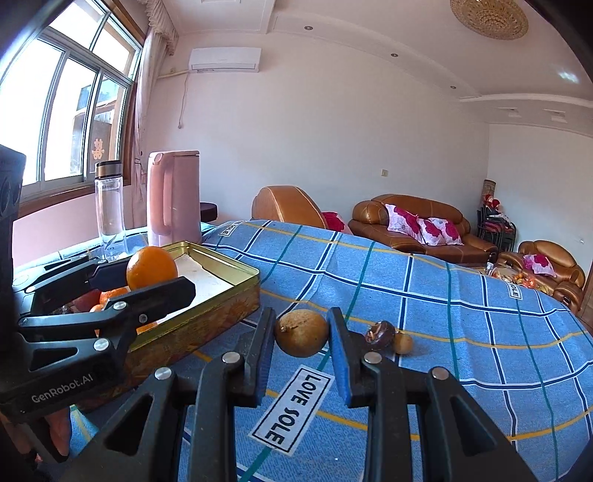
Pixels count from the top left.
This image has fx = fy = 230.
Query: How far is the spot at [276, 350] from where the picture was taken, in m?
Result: around 0.23 meters
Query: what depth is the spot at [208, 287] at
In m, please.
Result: around 0.33 meters
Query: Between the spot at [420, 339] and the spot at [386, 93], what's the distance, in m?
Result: around 3.21 meters
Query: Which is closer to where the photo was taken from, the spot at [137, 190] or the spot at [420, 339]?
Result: the spot at [420, 339]
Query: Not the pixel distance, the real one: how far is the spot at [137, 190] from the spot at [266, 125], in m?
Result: around 1.56 meters
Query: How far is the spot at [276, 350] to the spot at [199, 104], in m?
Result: around 2.69 meters
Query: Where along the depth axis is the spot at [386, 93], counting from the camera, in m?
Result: around 2.30 meters
